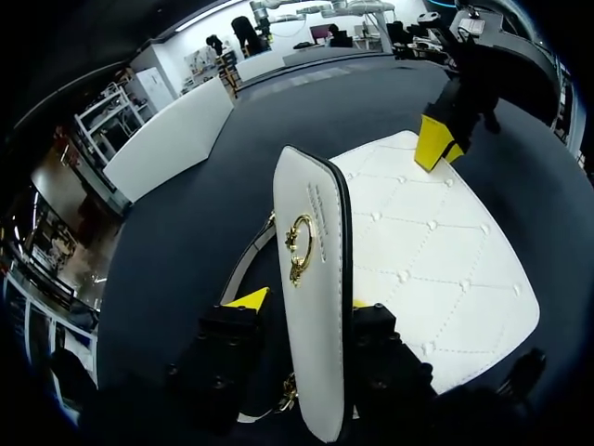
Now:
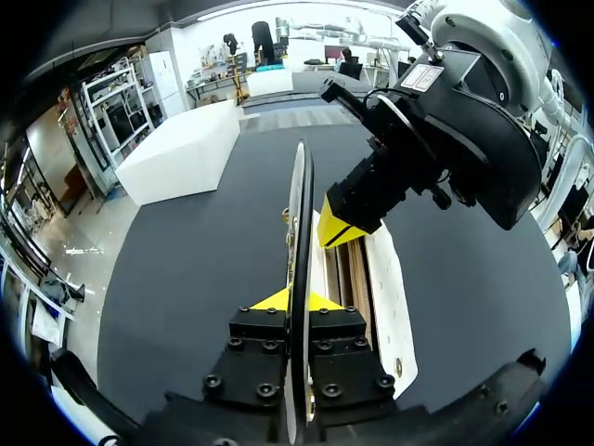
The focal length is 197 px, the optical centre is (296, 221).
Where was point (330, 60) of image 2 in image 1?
[319, 40]
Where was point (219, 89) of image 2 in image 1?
hidden
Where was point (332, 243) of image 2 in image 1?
moved
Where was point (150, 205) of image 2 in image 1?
[144, 198]
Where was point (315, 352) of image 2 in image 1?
on the gripper
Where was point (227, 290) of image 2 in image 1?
[216, 265]
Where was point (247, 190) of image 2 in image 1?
[242, 148]
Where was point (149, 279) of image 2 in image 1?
[137, 272]
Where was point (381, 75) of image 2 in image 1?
[373, 45]
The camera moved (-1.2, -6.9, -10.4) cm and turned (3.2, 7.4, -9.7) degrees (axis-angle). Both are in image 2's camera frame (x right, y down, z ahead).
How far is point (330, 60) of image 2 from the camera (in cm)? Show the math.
In image 1: (319, 40)
Lens distortion: too large to triangulate
Depth by eye ~ 337.5 cm
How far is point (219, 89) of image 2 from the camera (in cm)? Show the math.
In image 1: hidden, so can't triangulate
Depth by eye ~ 390.9 cm
